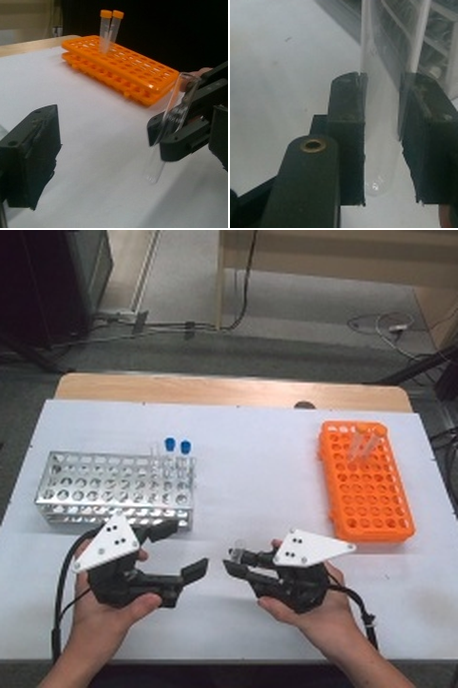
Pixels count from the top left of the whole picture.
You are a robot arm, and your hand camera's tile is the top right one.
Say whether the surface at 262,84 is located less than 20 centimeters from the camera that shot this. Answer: No
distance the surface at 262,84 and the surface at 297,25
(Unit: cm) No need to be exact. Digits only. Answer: 10
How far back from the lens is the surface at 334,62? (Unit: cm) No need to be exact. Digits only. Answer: 29
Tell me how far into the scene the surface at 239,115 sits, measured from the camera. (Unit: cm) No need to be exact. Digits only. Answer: 26
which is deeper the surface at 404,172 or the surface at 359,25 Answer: surface at 359,25
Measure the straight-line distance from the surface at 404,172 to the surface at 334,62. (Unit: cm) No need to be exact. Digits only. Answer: 13
